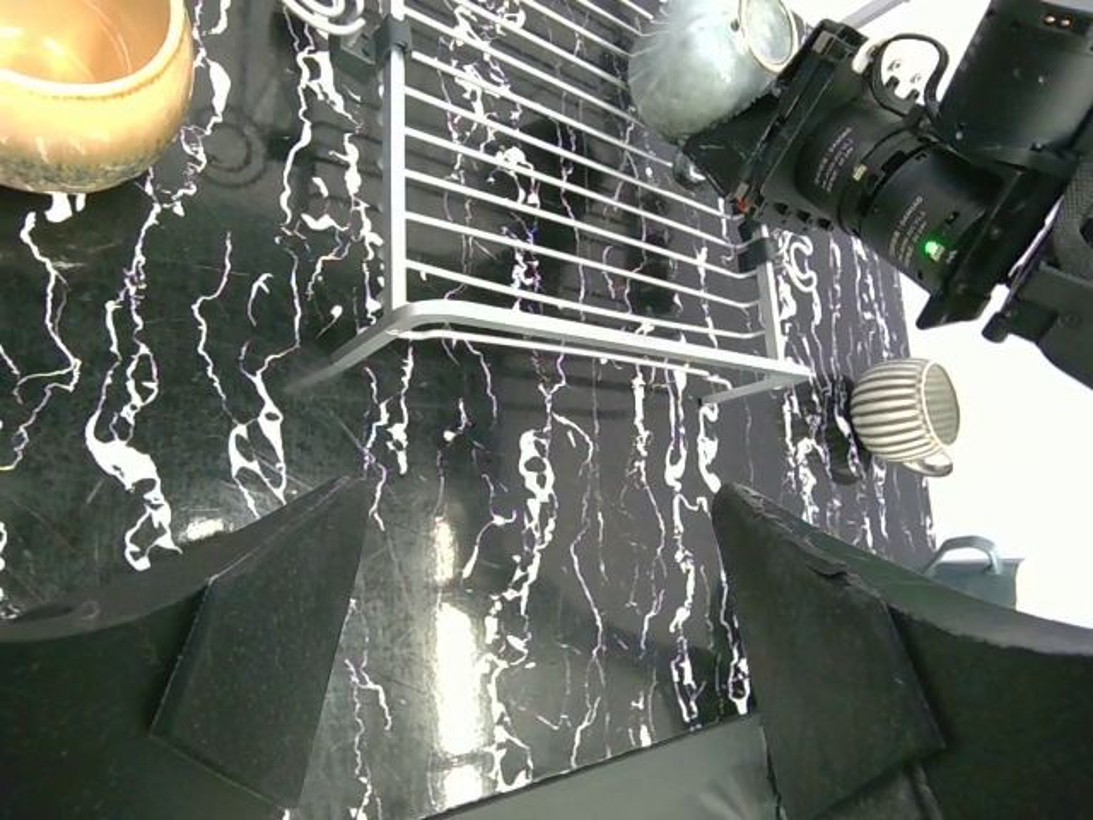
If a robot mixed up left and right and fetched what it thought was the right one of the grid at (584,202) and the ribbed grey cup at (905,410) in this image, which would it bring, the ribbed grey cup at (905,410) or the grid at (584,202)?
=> The grid
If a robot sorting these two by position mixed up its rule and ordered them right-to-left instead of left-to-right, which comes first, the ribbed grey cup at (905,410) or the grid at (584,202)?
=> The ribbed grey cup
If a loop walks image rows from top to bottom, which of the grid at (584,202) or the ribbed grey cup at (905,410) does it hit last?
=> The ribbed grey cup
